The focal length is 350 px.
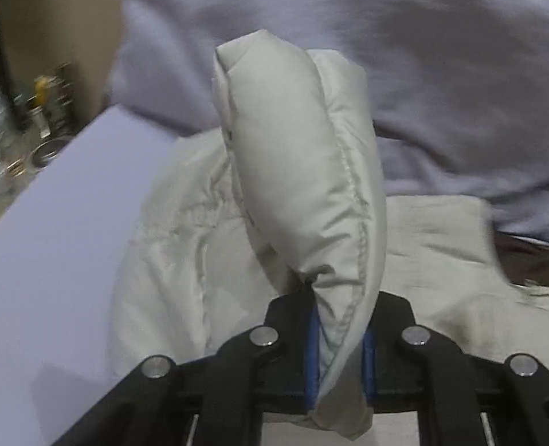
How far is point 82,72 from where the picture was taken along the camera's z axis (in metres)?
0.697

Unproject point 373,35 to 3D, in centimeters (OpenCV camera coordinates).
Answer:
(8.9, -17.7, 28.9)

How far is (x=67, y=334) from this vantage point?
26.5 cm

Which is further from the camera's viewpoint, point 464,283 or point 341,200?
point 464,283

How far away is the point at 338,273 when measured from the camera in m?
0.092

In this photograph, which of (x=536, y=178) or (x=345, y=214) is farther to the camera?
(x=536, y=178)

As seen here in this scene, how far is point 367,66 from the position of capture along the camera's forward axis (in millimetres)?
311

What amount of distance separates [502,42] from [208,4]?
29.0 cm

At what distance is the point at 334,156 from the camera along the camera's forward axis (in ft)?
0.315

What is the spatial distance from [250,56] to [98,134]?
40.0cm

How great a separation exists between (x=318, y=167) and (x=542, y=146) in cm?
34.6

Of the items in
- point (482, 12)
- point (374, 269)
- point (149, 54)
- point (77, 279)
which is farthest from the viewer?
point (149, 54)

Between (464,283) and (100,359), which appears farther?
(464,283)

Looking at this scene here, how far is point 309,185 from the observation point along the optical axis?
94 mm

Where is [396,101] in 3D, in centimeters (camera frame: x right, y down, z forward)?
(11.8, -12.0, 31.9)

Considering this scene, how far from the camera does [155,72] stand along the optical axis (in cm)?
37.4

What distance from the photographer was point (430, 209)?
13.42 inches

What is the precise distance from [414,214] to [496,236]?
0.378 feet

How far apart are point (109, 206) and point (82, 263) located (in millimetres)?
73

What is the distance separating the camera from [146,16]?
1.145 feet

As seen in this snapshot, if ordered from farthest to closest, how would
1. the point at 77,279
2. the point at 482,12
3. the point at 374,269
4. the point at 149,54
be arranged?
the point at 149,54 → the point at 77,279 → the point at 482,12 → the point at 374,269

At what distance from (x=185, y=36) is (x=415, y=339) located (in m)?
0.367

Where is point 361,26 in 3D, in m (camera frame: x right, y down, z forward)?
(0.077, -0.185, 0.288)
